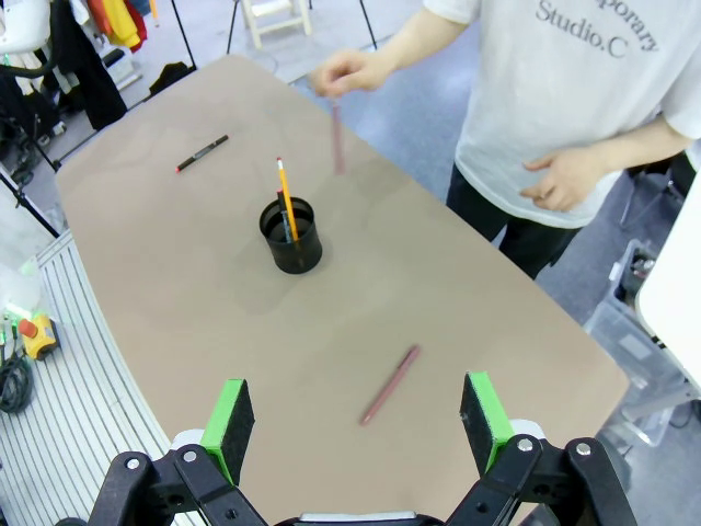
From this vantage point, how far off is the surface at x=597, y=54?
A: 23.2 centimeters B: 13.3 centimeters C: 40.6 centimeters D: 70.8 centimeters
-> C
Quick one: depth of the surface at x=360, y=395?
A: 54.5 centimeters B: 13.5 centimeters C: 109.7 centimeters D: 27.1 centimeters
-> A
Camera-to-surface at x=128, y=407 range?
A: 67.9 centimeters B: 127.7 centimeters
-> A
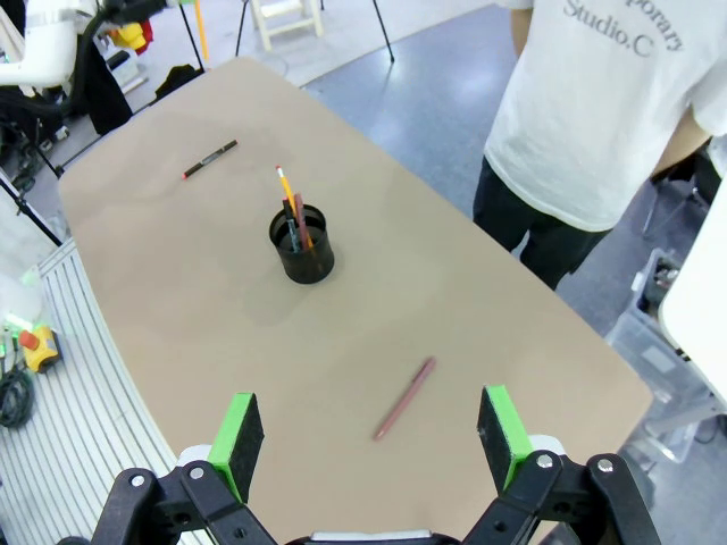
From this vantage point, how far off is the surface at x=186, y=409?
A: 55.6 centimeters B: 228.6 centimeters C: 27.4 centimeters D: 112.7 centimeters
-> A
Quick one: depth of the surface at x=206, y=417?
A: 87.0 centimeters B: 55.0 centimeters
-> B
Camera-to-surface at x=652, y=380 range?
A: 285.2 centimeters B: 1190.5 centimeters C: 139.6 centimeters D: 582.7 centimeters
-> C
